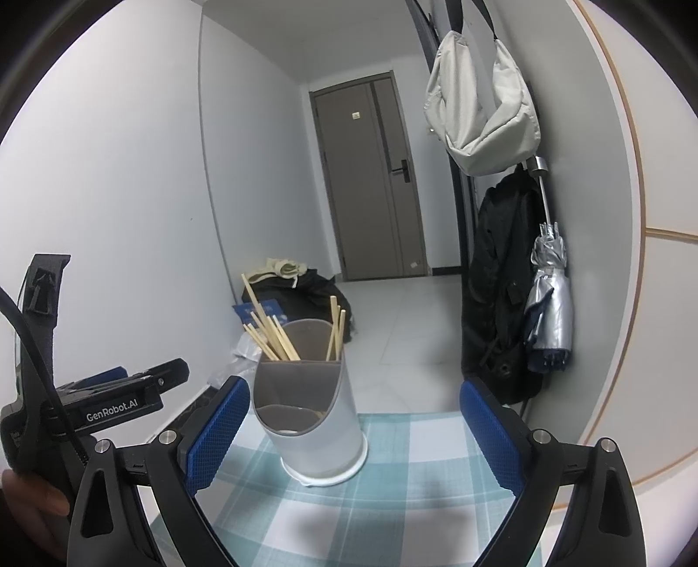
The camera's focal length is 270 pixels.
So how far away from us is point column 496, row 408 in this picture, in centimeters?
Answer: 8.5
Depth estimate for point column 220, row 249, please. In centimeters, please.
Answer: 125.5
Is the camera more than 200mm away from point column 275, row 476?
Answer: yes
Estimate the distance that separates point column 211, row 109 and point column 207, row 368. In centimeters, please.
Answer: 142.5
